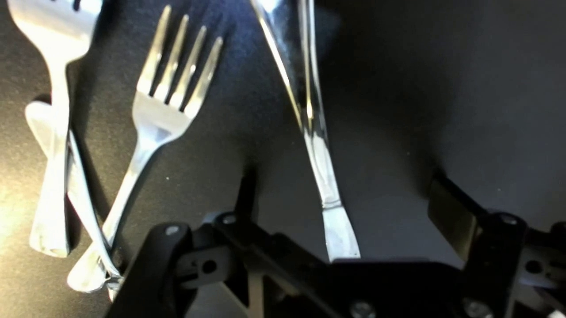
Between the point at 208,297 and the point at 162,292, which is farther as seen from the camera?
the point at 208,297

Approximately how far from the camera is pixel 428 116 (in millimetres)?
138

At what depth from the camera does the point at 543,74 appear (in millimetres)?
127

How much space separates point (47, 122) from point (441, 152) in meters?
0.173

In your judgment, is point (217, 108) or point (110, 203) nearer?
point (217, 108)

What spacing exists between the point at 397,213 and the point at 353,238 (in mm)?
28

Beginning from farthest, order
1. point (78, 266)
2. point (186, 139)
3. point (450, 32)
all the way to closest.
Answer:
point (78, 266) > point (186, 139) > point (450, 32)

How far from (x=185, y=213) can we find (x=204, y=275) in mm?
64

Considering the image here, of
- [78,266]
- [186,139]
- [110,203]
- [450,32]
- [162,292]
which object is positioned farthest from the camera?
[78,266]

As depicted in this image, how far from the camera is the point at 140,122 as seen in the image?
139 millimetres

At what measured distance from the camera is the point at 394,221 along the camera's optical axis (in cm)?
17.4

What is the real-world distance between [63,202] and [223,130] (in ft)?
0.309

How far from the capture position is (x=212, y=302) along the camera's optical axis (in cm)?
22.1

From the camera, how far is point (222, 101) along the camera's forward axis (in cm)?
13.4

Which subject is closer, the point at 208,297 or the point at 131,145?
the point at 131,145

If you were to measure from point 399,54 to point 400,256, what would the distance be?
0.122 metres

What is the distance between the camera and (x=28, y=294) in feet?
0.712

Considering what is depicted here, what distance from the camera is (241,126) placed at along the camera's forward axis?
0.141 meters

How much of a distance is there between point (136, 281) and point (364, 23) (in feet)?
0.361

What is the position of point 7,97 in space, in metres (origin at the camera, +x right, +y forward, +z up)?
(-0.114, 0.134, 0.026)

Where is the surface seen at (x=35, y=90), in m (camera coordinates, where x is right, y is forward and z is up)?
(-0.101, 0.132, 0.028)

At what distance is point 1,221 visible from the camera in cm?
17.6

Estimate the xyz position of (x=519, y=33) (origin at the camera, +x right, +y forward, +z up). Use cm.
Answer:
(8.5, 11.8, 4.6)
